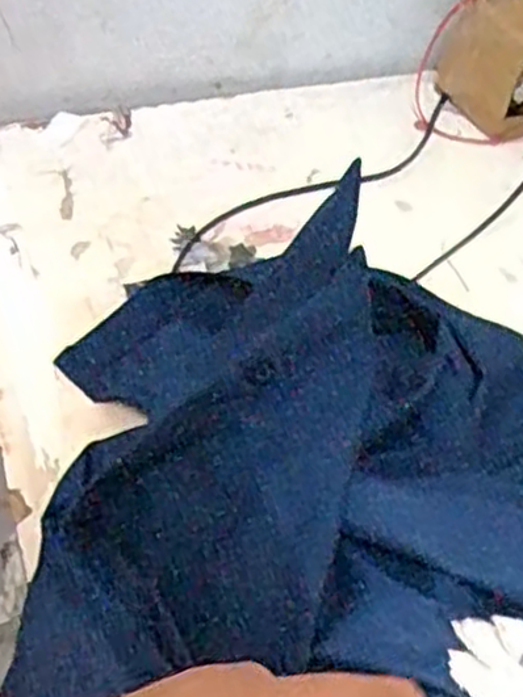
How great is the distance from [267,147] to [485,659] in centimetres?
38.4

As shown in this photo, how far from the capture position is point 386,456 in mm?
356

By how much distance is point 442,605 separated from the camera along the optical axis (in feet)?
1.040

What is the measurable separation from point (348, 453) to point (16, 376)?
0.199 m

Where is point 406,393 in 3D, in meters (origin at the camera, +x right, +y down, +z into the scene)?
(0.061, 0.018, 0.378)

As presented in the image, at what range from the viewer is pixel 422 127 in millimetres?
617

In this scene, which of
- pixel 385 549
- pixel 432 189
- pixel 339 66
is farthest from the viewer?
pixel 339 66

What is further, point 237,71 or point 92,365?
point 237,71

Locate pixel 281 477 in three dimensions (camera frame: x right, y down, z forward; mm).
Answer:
(8, 48, 338)

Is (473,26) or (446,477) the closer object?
(446,477)

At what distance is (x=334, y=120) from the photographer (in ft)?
2.010

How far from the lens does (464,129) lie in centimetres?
62.4

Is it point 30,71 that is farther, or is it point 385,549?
point 30,71

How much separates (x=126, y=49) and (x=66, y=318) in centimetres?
21.7

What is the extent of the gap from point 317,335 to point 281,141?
0.886 ft

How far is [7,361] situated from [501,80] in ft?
1.235

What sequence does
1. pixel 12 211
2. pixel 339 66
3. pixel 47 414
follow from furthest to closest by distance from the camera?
pixel 339 66
pixel 12 211
pixel 47 414

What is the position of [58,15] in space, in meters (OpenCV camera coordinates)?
(-0.131, -0.215, 0.561)

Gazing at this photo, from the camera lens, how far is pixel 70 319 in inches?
19.38

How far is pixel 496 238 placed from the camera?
0.555 m

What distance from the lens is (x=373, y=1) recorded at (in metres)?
0.614

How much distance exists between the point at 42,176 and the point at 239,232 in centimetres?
13.1

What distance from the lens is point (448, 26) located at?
0.618 metres
